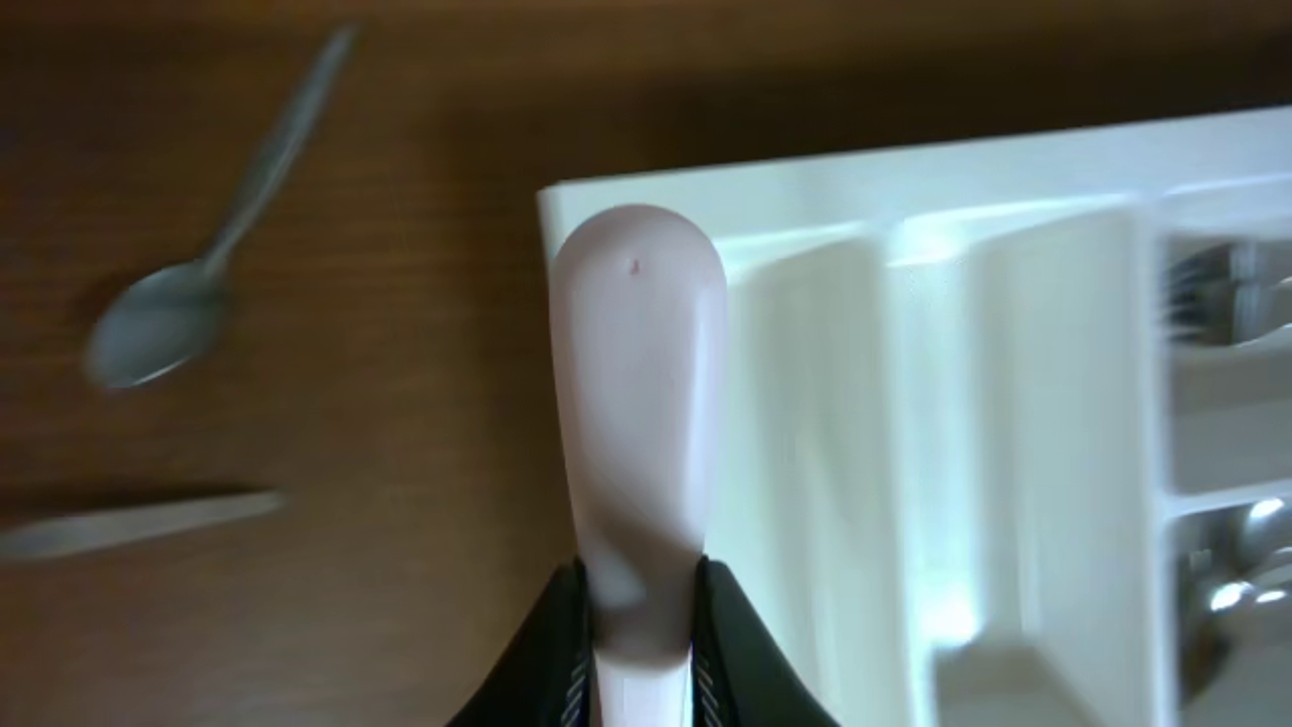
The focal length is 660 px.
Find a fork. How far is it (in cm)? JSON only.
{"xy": [1232, 281], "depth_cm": 23.8}
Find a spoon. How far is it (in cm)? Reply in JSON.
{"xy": [158, 324], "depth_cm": 21.4}
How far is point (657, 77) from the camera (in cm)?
22.1
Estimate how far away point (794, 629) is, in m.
0.246
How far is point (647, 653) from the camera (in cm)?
9.4
